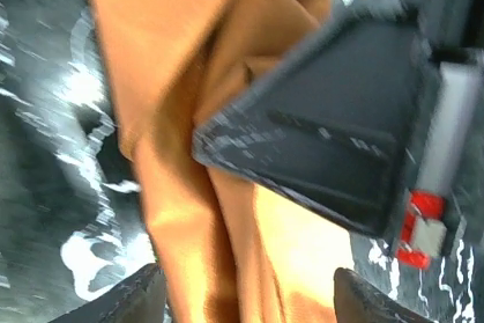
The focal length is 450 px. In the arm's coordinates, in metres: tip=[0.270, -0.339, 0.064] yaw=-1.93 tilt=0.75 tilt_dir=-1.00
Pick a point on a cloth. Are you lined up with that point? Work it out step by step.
Cloth: pixel (199, 14)
Where the gripper would land if lowered vertically: (207, 242)
Gap right in the picture ≈ -0.006 m
Gap up in the picture ≈ 0.083 m
Picture right, in the arm's axes = (cos(yaw), sin(yaw)) = (cos(-1.93), sin(-1.93)) = (-0.352, -0.936)
Picture up, in the arm's axes = (-sin(yaw), cos(yaw)) = (0.936, -0.352)
Move = gap right × picture right + gap up × picture up = -0.006 × (-0.352, -0.936) + 0.083 × (0.936, -0.352) = (0.080, -0.024) m
Goal = tip + move = (0.270, -0.339) + (0.080, -0.024) = (0.350, -0.363) m
Distance to move = √(0.080² + (-0.024)²) = 0.084 m
Lined up (within 0.02 m)? 0.084 ≥ 0.02, so no
